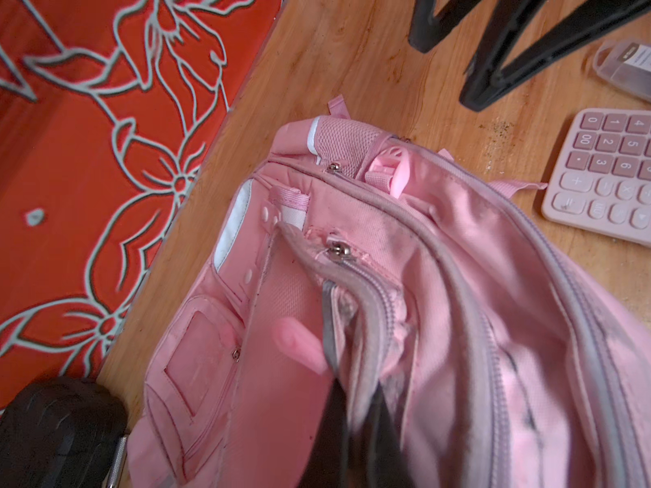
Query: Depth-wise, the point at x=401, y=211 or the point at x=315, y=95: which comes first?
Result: The point at x=401, y=211.
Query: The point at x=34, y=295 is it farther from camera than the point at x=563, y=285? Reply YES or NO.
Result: YES.
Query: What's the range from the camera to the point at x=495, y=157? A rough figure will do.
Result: 281 millimeters.
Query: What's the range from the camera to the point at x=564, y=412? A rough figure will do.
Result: 83 millimeters.
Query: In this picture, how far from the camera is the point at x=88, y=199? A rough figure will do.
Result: 409 millimeters.
